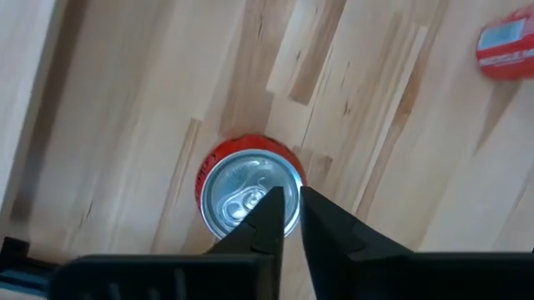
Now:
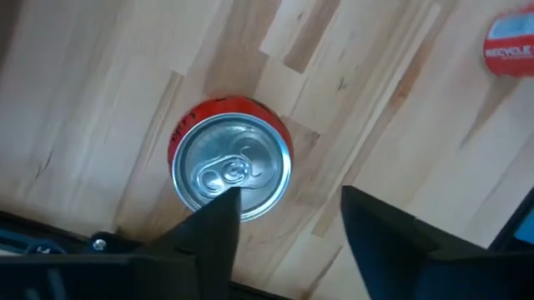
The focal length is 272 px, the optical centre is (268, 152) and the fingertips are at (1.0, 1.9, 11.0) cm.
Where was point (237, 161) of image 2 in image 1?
[255, 191]
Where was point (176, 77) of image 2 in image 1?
[194, 123]
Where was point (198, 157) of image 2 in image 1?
[222, 192]
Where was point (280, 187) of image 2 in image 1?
[297, 212]
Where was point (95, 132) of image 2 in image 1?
[128, 180]
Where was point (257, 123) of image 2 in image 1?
[269, 156]
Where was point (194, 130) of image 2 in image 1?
[216, 168]
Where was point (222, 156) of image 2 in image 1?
[242, 188]
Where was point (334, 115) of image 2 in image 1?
[343, 138]
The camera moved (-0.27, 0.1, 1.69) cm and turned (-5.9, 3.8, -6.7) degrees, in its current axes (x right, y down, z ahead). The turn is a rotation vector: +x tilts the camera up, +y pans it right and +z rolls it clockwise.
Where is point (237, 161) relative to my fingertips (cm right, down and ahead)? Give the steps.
Match in image 1: (255, 191)
Lens distortion: small
Corrected for the turn = (255, 191) rotated by (5.9, -3.8, 6.7) degrees = (234, 160)
Disparity in x = 234 - 237 = -3 px, too small to triangulate
Depth ~ 12.3 cm
Right of the camera = (x - centre x) * depth / focal length = (237 - 268) * 12.3 / 272 = -1.4 cm
Down from the camera = (y - centre y) * depth / focal length = (161 - 152) * 12.3 / 272 = 0.4 cm
Offset = (right, down, depth) - fingertips = (-1.4, 0.4, 12.3) - (1.0, 1.9, 11.0) = (-2.4, -1.5, 1.3) cm
Would the fingertips close on that exact spot? no
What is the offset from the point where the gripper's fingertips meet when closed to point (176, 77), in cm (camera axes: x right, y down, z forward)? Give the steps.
Match in image 1: (194, 123)
Lens distortion: small
Corrected for the turn = (194, 123) rotated by (5.9, -3.8, 6.7) degrees = (178, 83)
Disparity in y = 83 - 77 = 6 px, too small to triangulate
Depth ~ 22.4 cm
Right of the camera = (x - centre x) * depth / focal length = (176 - 268) * 22.4 / 272 = -7.6 cm
Down from the camera = (y - centre y) * depth / focal length = (77 - 152) * 22.4 / 272 = -6.2 cm
Offset = (right, down, depth) - fingertips = (-7.6, -6.2, 22.4) - (1.0, 1.9, 11.0) = (-8.6, -8.1, 11.4) cm
Would the fingertips close on that exact spot? no
